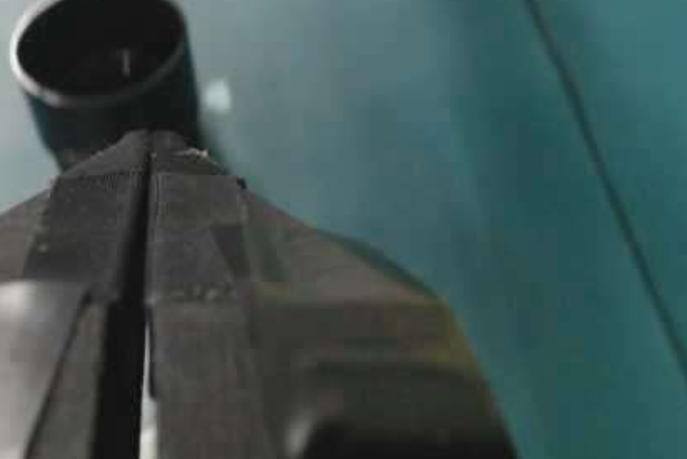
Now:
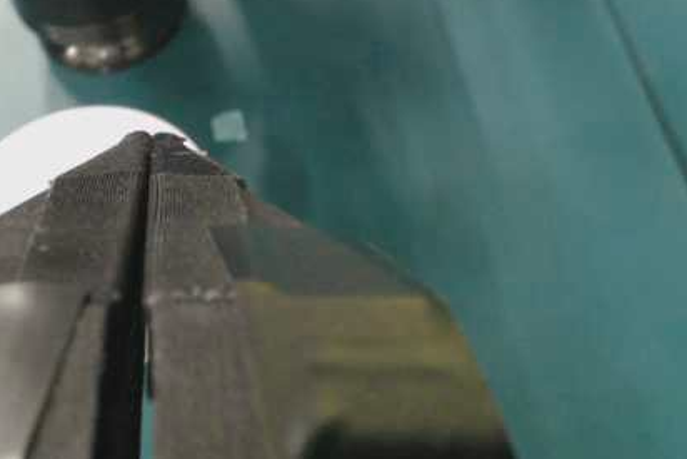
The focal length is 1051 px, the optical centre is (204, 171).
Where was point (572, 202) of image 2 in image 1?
[560, 347]
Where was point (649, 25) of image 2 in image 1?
[634, 184]
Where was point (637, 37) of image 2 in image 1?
[623, 195]
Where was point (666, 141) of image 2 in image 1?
[649, 293]
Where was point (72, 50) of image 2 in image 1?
hidden
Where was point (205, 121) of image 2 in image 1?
hidden
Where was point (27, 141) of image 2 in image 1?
hidden
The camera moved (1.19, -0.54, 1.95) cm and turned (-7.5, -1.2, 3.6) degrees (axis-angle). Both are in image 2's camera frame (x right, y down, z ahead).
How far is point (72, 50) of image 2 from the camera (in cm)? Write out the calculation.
Same point in image 1: hidden, so can't triangulate
Depth by eye ≈ 41.5 cm
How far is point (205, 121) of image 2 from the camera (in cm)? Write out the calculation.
Same point in image 1: hidden, so can't triangulate
Depth by eye ≈ 40.6 cm
